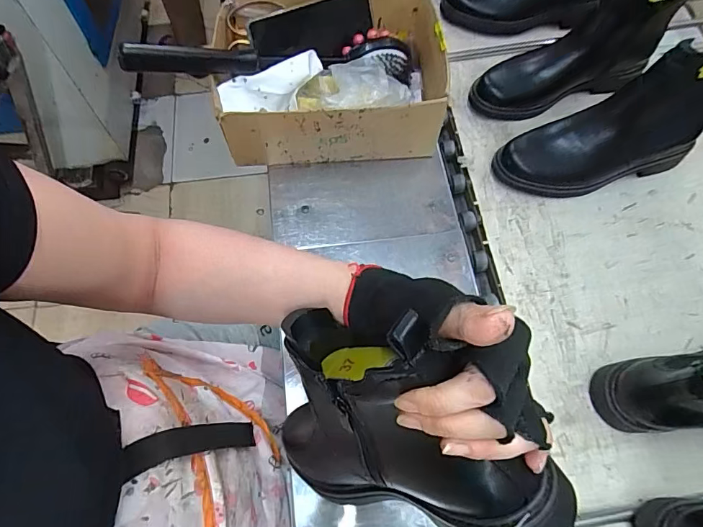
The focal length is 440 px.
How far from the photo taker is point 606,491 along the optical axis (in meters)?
0.482

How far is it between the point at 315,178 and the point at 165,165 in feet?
3.640

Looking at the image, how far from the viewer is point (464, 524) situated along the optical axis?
26.6 cm

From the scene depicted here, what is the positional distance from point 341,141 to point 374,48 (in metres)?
0.121

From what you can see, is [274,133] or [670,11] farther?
[670,11]

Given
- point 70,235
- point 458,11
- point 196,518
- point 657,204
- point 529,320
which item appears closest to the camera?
point 70,235

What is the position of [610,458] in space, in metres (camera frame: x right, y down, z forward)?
(0.265, 0.203, 0.492)

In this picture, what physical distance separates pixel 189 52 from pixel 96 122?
0.871m

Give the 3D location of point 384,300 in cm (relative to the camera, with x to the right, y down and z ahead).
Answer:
(1.8, 2.2, 26.8)

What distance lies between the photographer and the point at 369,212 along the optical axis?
565 mm

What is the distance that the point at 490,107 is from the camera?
0.639 m

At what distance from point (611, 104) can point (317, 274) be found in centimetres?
46.3

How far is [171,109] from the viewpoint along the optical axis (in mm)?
1491

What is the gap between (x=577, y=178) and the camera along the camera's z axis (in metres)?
0.596

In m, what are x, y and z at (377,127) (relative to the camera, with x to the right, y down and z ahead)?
(0.027, -0.159, 0.517)

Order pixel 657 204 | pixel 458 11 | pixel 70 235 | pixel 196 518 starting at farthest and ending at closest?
1. pixel 458 11
2. pixel 657 204
3. pixel 196 518
4. pixel 70 235

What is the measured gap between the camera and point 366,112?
491mm

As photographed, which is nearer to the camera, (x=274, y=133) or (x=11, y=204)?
(x=11, y=204)

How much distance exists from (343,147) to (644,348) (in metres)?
0.415

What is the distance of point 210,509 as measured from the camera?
13.07 inches

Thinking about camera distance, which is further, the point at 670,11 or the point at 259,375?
the point at 670,11

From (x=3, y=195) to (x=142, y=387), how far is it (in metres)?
0.194

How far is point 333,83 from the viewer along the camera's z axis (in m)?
0.555
